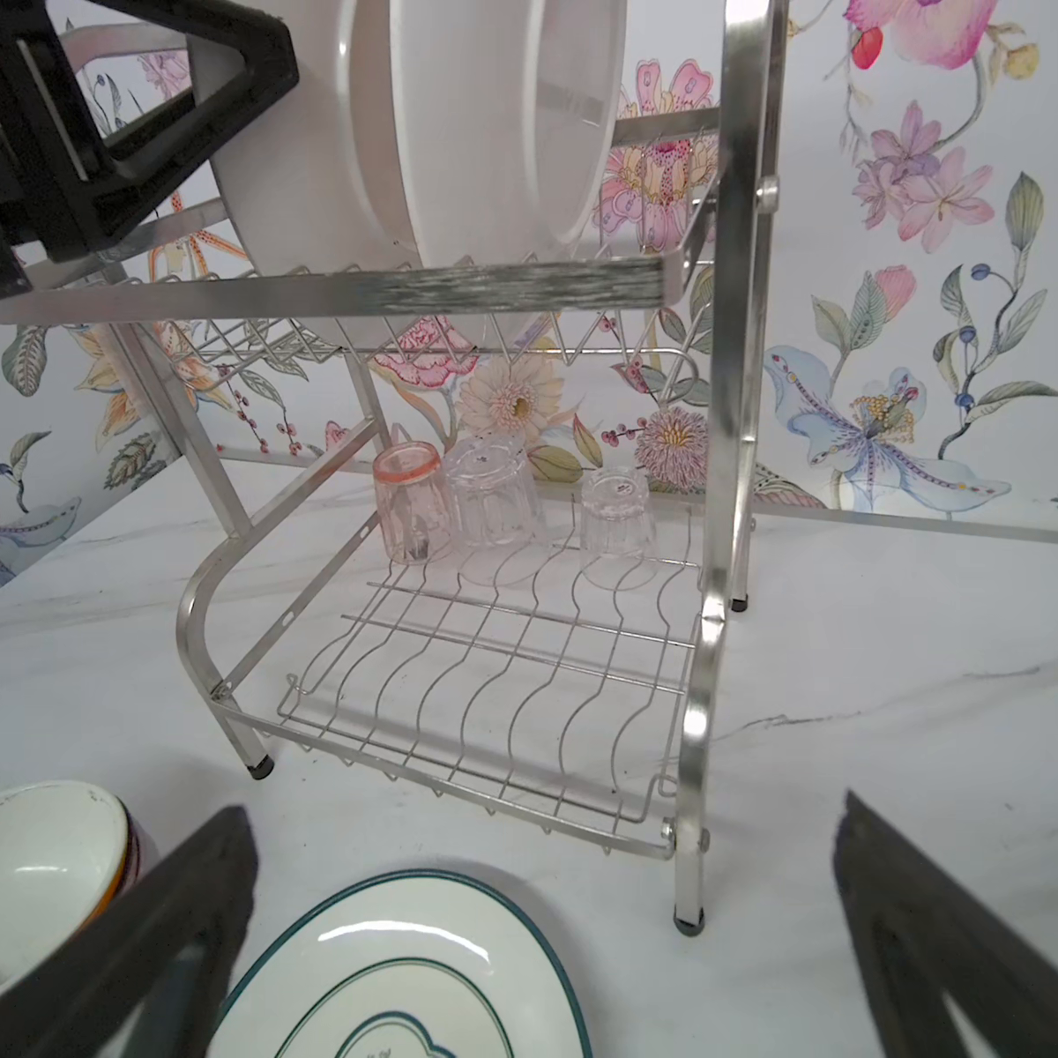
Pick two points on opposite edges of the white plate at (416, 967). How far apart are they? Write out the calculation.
Real size ≈ 16.7 cm
Opposite edges: (254, 964), (559, 964)
Size in pixels = 559 − 254 = 305 px
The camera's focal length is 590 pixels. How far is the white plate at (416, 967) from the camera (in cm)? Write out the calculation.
Distance = focal length × real size / size in pixels = 590 × 16.7 / 305 = 32.3 cm
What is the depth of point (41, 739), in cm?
49.0
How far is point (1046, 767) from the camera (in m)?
0.356
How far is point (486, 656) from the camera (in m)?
0.489
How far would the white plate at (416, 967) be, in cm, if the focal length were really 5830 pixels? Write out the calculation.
Distance = focal length × real size / size in pixels = 5830 × 16.7 / 305 = 319.2 cm
